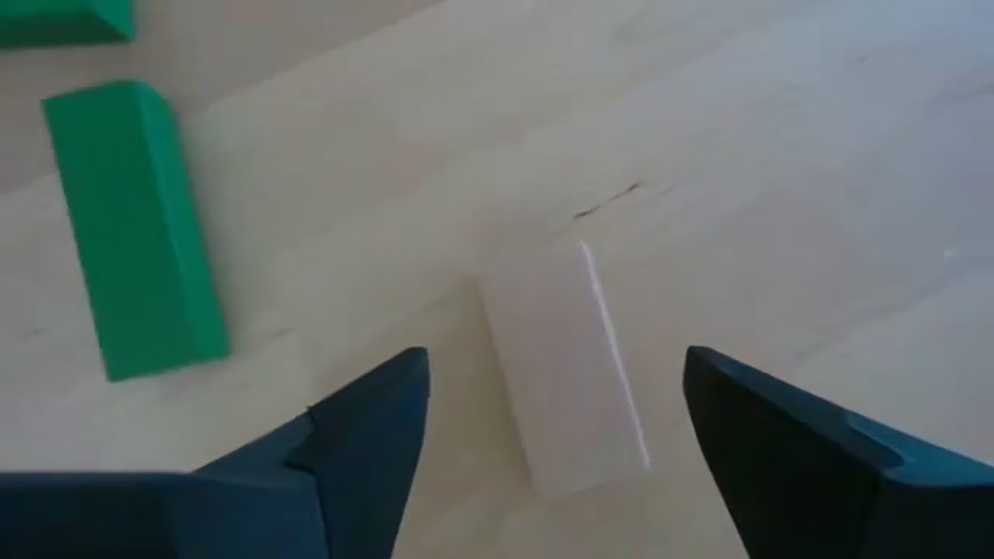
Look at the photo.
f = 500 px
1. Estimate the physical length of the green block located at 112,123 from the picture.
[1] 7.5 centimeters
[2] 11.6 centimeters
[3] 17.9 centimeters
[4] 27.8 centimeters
1
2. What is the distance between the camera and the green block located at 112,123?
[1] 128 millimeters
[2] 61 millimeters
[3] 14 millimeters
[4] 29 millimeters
1
